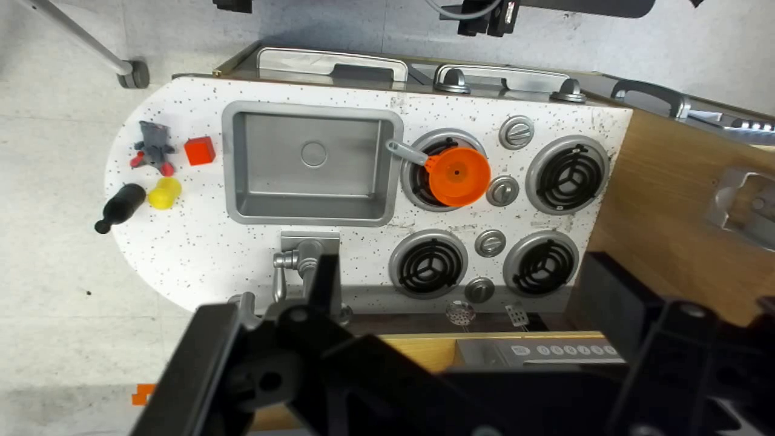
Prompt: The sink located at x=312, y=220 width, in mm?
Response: 250 mm

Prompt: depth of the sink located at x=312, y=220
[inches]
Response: 26.8 in

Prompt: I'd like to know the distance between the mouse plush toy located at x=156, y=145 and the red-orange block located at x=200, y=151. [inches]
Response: 2.2 in

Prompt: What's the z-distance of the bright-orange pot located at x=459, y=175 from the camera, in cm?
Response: 64.5 cm

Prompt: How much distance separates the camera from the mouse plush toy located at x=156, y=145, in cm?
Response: 57.5 cm

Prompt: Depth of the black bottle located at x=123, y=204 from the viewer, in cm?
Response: 58.5 cm

